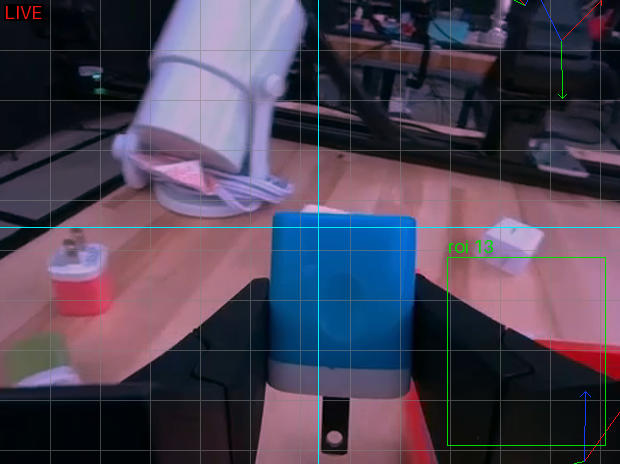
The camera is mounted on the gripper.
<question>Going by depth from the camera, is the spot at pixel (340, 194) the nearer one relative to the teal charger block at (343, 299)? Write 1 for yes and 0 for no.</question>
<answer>0</answer>
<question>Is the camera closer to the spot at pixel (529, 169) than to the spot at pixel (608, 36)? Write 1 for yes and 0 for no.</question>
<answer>1</answer>
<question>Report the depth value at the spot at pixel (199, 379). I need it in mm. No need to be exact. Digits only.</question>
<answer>60</answer>
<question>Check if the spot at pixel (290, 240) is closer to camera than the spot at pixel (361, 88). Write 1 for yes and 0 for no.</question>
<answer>1</answer>
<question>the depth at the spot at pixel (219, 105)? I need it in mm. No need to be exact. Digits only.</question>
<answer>315</answer>
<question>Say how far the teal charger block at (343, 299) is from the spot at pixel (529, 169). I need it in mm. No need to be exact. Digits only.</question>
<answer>462</answer>
